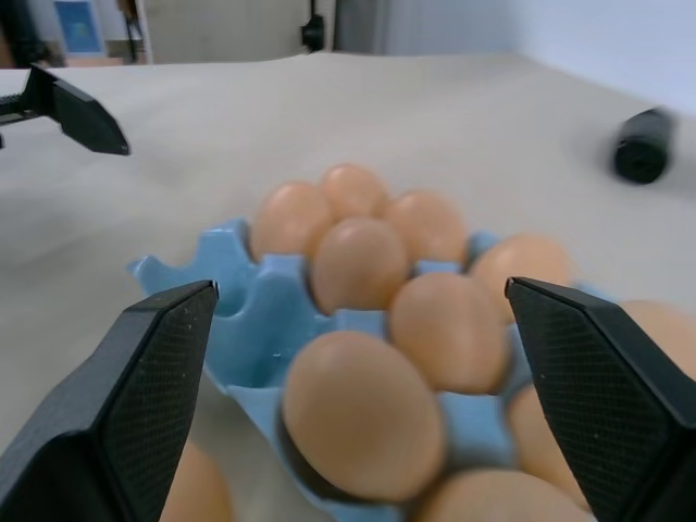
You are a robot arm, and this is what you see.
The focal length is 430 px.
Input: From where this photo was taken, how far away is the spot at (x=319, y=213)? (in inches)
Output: Close to 8.0 inches.
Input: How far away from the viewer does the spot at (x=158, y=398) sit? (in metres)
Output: 0.069 metres.
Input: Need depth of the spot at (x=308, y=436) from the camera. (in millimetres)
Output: Looks like 118 millimetres.
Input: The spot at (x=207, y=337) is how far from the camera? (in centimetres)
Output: About 9.7 centimetres from the camera.
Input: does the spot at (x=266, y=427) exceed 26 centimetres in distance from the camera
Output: no
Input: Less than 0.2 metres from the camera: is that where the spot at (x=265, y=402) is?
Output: yes
